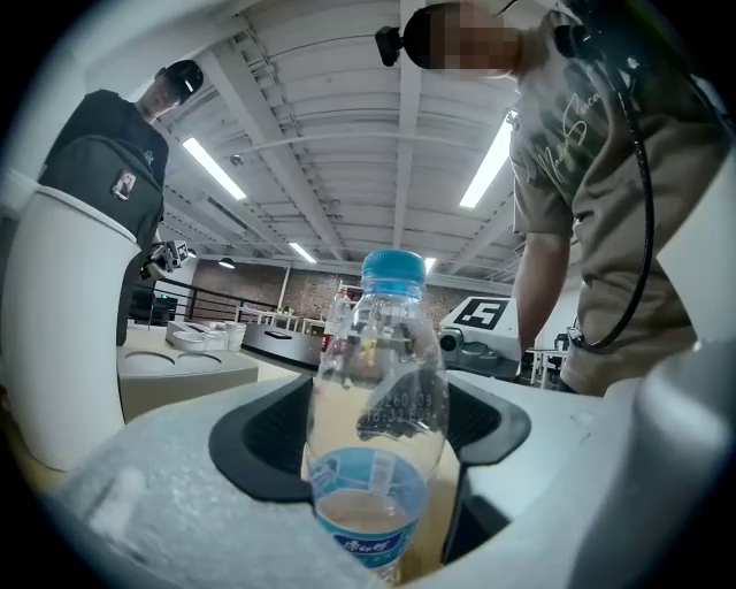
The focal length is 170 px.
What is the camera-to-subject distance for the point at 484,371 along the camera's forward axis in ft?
0.464

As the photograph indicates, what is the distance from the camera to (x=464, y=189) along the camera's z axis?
85.02 inches

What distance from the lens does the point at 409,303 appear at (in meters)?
0.098

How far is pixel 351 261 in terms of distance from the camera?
5032 millimetres

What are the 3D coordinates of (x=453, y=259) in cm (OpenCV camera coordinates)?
(224.1, -81.6, 437.2)

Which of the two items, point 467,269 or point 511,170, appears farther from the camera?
point 467,269

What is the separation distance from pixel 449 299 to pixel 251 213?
5.711 m

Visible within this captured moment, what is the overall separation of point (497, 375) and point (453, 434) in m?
0.082

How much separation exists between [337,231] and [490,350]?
4398mm

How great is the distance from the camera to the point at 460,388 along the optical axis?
82 mm

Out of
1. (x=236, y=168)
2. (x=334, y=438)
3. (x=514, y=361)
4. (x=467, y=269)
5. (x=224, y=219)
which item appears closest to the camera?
(x=334, y=438)

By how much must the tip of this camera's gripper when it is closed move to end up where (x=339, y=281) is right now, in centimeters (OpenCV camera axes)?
(-88.1, -29.8, 483.5)

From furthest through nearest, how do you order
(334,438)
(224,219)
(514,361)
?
(224,219) → (514,361) → (334,438)

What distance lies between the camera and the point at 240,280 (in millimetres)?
4829

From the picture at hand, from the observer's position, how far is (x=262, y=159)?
202.9cm

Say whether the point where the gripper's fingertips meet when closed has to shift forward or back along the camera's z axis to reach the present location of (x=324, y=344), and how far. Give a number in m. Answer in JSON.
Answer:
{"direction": "forward", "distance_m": 0.542}

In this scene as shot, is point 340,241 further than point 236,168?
Yes

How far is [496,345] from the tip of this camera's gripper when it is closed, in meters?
0.122

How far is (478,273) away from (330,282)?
4418 millimetres

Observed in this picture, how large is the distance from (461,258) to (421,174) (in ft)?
8.540

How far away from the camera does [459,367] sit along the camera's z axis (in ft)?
0.532

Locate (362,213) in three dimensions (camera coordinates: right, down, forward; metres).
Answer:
(-0.146, -1.523, 3.296)

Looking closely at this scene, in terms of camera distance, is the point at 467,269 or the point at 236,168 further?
the point at 467,269

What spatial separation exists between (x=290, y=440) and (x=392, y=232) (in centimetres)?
402.3

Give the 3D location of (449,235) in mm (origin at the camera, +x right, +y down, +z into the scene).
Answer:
(1686, -1167, 3445)

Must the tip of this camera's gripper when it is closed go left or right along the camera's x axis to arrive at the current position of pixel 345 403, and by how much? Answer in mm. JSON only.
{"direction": "left", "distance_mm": 20}

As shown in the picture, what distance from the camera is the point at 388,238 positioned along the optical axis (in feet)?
13.532
